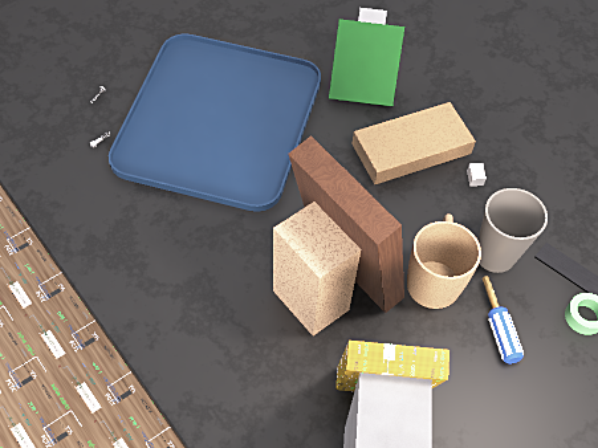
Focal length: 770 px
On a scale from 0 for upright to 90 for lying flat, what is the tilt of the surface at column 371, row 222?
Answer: 77 deg
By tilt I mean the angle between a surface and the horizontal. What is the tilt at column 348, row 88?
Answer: 42 deg
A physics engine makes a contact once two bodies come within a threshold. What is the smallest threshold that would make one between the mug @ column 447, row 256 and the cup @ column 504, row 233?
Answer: 2.1 cm
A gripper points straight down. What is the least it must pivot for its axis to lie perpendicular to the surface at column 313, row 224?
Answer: 0 deg
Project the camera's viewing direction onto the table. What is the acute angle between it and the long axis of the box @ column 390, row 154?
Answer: 65 deg
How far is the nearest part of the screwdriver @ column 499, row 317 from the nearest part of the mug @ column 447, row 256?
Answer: 2.5 cm
